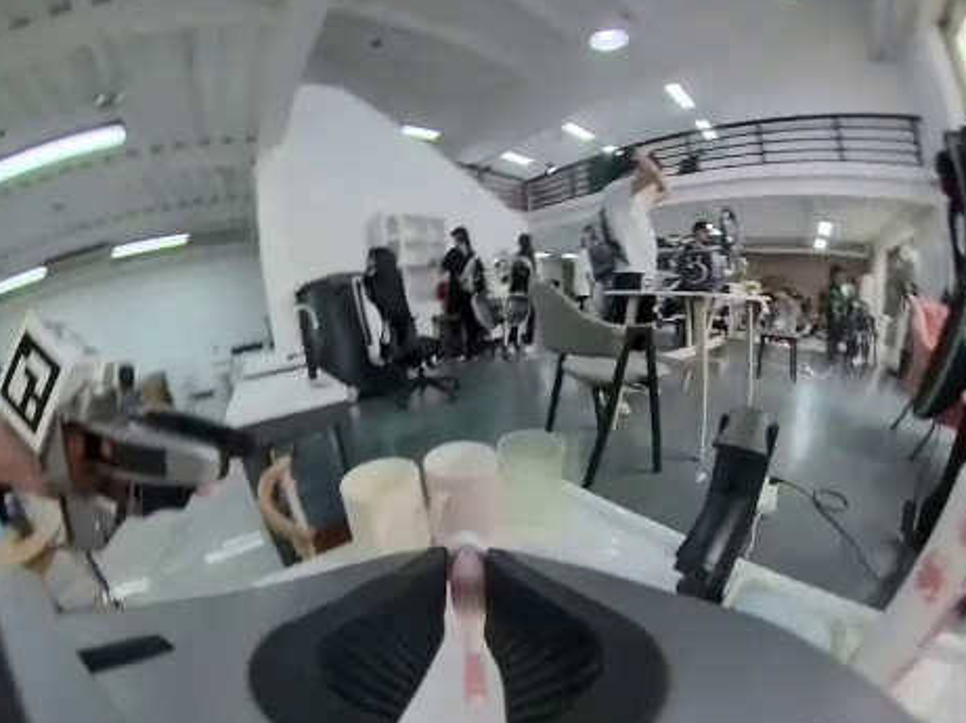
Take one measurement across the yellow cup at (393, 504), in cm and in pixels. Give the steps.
Physical size ≈ 8.0 cm
Endpoints: (346, 513), (424, 499)
Apparent size = √((424 − 346)² + (513 − 499)²) = 79 px
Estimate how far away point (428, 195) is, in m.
4.044
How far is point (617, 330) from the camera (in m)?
1.012
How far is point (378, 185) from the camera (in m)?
3.576
